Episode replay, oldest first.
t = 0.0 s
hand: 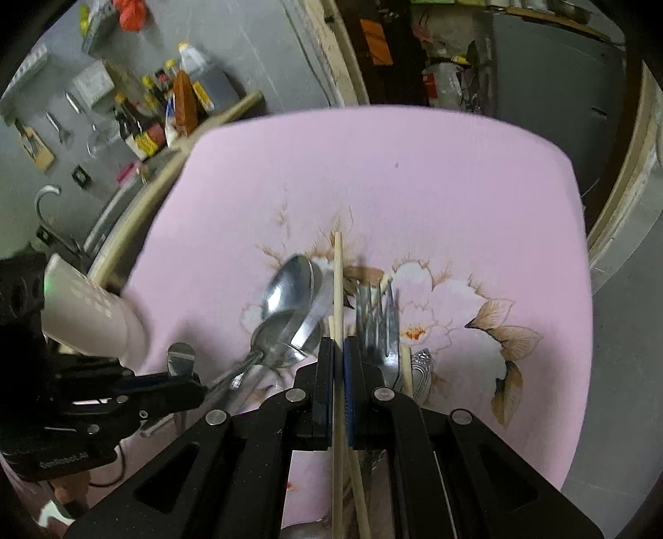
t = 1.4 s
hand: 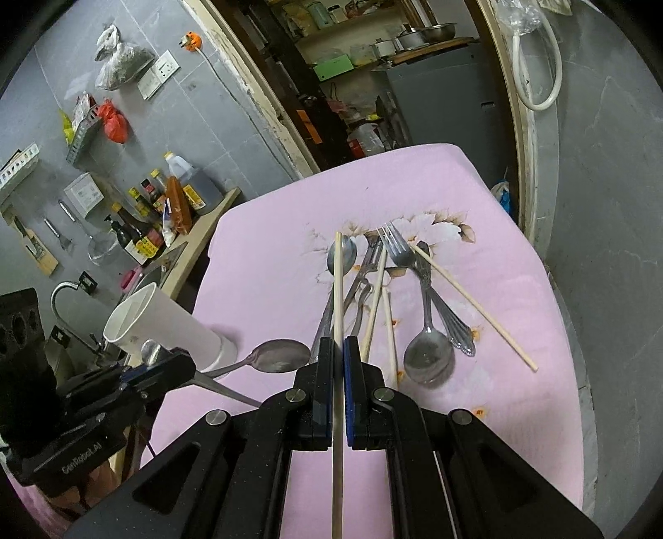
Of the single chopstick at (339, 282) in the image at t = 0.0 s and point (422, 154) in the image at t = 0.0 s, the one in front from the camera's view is the single chopstick at (339, 282) in the image at t = 0.0 s.
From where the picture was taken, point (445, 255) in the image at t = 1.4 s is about 240mm away.
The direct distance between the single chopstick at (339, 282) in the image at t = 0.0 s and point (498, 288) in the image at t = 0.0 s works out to 98mm.
